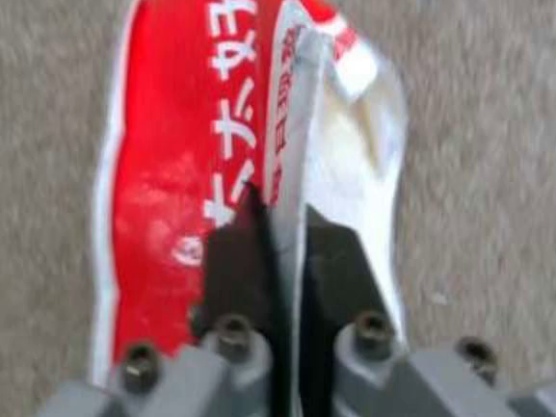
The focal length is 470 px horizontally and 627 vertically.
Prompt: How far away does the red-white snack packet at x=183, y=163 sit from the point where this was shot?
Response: 5.7 in

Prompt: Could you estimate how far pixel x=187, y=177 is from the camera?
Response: 5.6 in

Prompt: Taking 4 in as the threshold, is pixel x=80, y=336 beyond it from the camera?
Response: Yes

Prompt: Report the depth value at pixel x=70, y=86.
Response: 6.4 in

